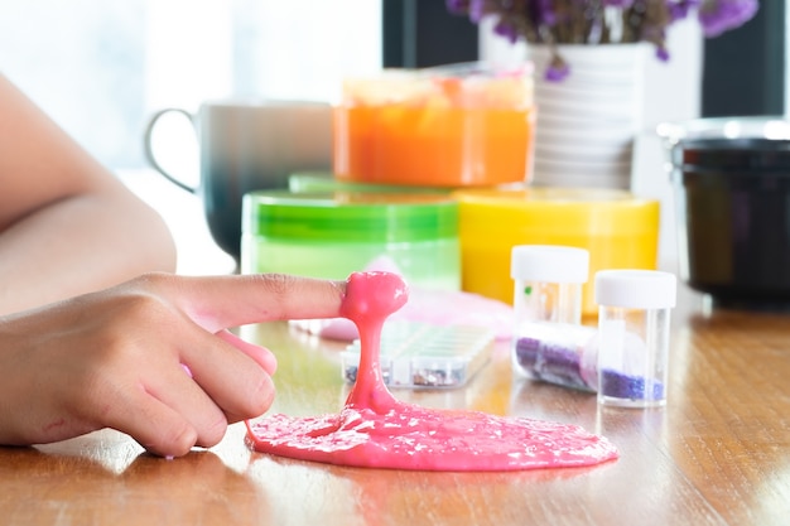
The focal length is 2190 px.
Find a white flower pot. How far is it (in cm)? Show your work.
Position in the image: (588, 115)
Opposite edges: (574, 186), (602, 46)
Size in the image = √((602 - 574)² + (186 - 46)²) = 143 px
Physical size ≈ 8.7 cm
Depth = focal length × physical size / size in the image = 2190 × 8.7 / 143 = 133.2 cm
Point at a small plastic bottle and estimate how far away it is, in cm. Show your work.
Position in the image: (549, 313)
Opposite edges: (545, 245), (554, 382)
Size in the image = √((554 - 545)² + (382 - 245)²) = 137 px
Physical size ≈ 5.9 cm
Depth = focal length × physical size / size in the image = 2190 × 5.9 / 137 = 94.3 cm
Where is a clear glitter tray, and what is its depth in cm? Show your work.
Position in the image: (425, 355)
Opposite edges: (341, 361), (491, 350)
Size in the image = √((491 - 341)² + (361 - 350)²) = 150 px
Physical size ≈ 6.2 cm
Depth = focal length × physical size / size in the image = 2190 × 6.2 / 150 = 90.5 cm
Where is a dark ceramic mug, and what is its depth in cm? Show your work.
Position in the image: (247, 154)
Opposite edges: (178, 186), (331, 115)
Size in the image = √((331 - 178)² + (186 - 115)²) = 169 px
Physical size ≈ 9.6 cm
Depth = focal length × physical size / size in the image = 2190 × 9.6 / 169 = 124.4 cm
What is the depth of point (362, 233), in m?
1.061
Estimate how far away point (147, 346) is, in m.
0.771
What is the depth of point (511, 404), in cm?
87.2
